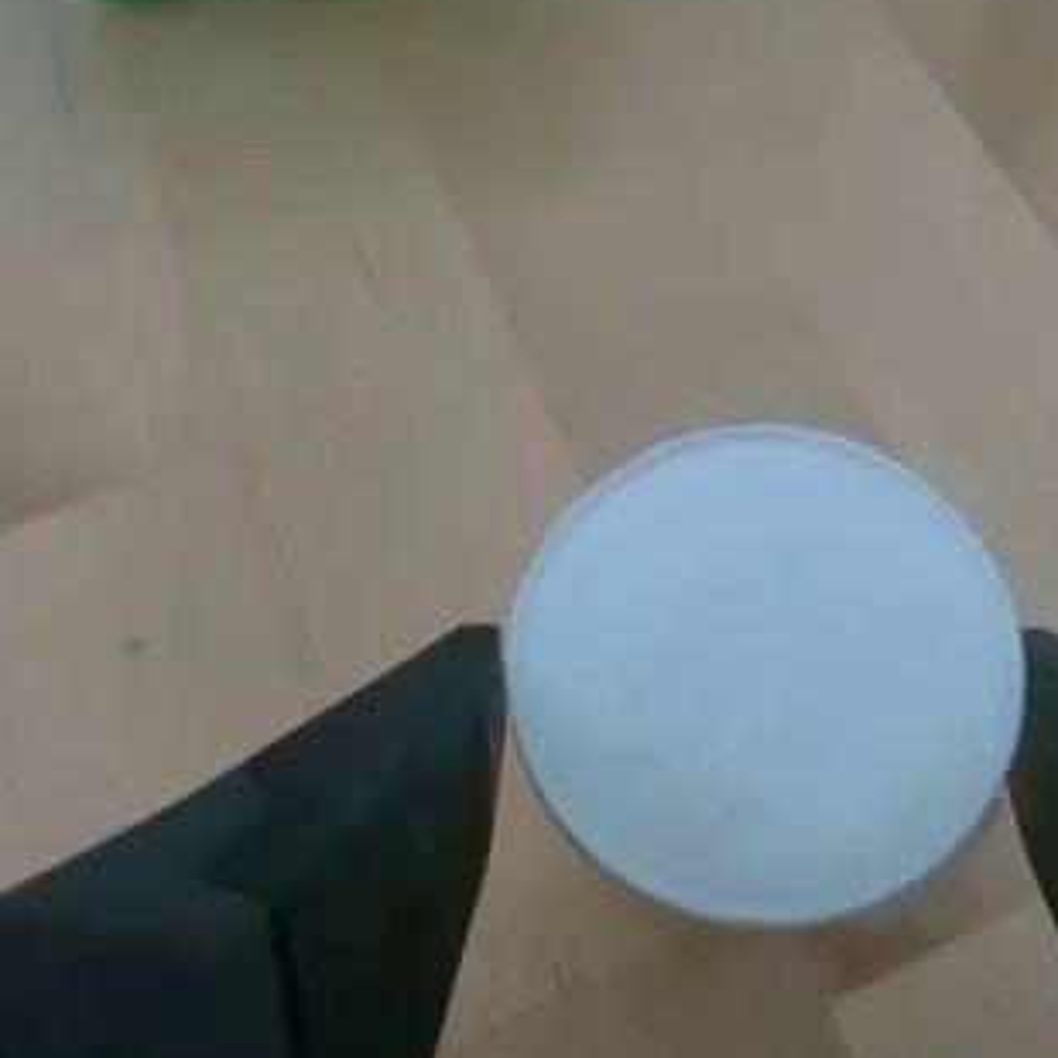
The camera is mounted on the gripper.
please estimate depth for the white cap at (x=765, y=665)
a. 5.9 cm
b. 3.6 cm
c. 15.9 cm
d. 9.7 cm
d. 9.7 cm
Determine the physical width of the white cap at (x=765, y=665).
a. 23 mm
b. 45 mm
b. 45 mm
